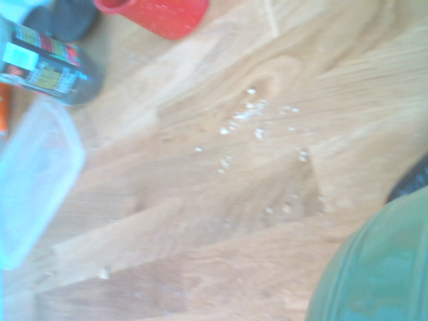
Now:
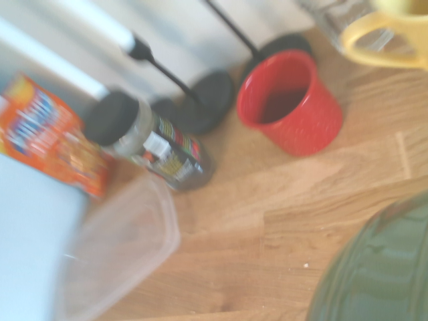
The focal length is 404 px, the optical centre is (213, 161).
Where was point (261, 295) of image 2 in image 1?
[166, 189]
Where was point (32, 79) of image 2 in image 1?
out of view
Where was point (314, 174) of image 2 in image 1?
[194, 55]
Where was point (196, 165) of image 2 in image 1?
[77, 72]
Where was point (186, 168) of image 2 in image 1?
[67, 77]
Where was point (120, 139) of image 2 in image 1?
out of view
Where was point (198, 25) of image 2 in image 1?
out of view
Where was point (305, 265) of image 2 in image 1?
[198, 149]
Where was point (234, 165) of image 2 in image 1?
[120, 65]
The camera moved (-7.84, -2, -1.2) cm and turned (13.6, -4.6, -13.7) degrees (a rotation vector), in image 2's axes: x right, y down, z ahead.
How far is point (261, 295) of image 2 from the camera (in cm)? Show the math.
In image 1: (166, 189)
Lens distortion: small
Corrected for the turn = (166, 189) rotated by (-13.6, 4.6, 13.7) degrees = (180, 279)
Shift in x = 180 - 261 = -81 px
Pixels from centre = 180 - 213 = -33 px
Depth = (focal length × move right - pixels from centre × move ahead) / shift = (404 × (-7.84) - (-33) × (-1.2)) / (-81) = (-3167.36 - 39.6) / (-81) = -3206.96 / (-81) = 39.6 cm
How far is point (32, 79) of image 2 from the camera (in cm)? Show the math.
In image 1: out of view, so can't triangulate
Estimated depth ≈ 68.6 cm
